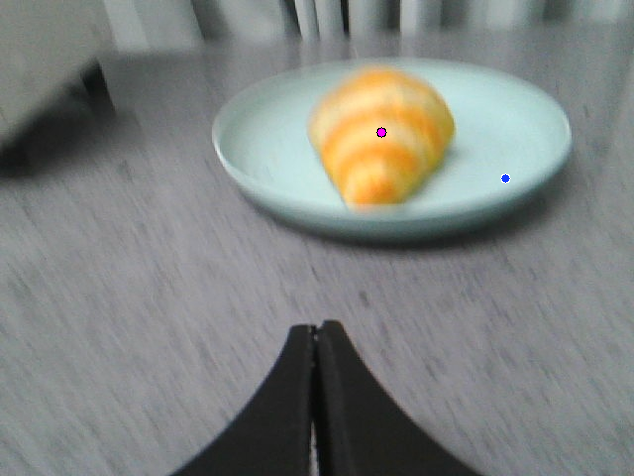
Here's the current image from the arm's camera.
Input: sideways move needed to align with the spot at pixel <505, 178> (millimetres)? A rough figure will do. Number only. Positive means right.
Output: 104
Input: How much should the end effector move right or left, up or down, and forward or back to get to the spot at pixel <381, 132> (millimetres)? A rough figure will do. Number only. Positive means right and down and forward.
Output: [33, -29, 155]
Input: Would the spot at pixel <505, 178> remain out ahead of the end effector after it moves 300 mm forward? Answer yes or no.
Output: No.
